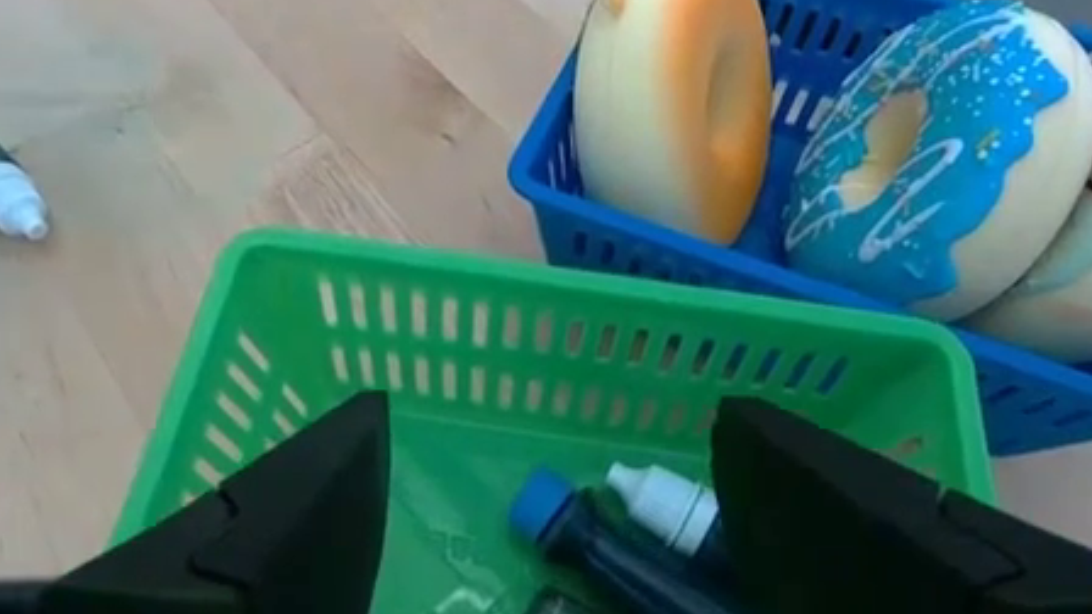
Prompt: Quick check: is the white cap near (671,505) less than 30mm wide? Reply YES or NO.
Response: YES

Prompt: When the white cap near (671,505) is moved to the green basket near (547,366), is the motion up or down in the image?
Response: up

